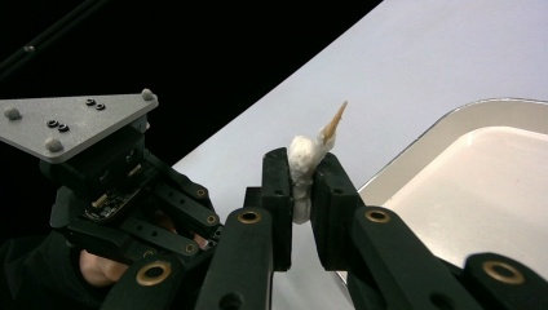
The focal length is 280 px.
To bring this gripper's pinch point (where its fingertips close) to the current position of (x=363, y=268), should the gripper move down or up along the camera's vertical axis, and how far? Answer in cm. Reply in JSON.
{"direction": "down", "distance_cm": 2.2}

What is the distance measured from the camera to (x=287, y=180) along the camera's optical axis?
3.55 inches

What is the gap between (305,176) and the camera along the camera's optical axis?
9.9 centimetres

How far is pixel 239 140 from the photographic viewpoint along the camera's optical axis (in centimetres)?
41.7

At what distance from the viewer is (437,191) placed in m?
0.17

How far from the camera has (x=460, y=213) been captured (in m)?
0.16

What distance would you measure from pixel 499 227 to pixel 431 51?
0.746ft

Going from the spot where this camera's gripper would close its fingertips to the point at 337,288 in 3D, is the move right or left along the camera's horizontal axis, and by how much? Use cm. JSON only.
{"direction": "right", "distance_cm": 3.0}

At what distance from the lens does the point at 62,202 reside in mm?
188

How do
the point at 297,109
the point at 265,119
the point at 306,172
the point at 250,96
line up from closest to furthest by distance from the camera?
the point at 306,172, the point at 297,109, the point at 265,119, the point at 250,96

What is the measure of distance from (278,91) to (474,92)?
0.30 meters

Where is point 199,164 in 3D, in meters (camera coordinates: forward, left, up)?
(0.433, 0.114, -0.015)

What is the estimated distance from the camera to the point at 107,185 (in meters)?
0.18

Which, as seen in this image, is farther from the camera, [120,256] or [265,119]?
[265,119]

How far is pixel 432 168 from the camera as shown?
19.0cm

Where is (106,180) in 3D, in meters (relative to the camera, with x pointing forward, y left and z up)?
(0.179, 0.107, -0.016)

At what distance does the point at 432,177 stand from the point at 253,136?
0.836ft

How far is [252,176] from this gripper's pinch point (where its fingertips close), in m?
0.21

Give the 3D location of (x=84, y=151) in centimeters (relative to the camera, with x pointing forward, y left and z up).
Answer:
(17.1, 11.6, 0.2)

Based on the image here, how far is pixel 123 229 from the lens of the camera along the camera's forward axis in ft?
0.58

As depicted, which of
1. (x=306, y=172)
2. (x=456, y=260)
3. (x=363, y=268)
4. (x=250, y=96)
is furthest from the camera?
(x=250, y=96)

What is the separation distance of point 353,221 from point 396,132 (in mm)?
189

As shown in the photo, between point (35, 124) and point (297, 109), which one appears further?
point (297, 109)

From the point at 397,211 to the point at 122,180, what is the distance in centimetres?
18.6

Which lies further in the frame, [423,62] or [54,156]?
[423,62]

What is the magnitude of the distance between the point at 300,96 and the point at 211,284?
0.38 m

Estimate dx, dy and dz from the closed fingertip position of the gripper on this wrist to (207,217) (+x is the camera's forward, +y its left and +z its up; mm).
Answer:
(84, 55, -38)
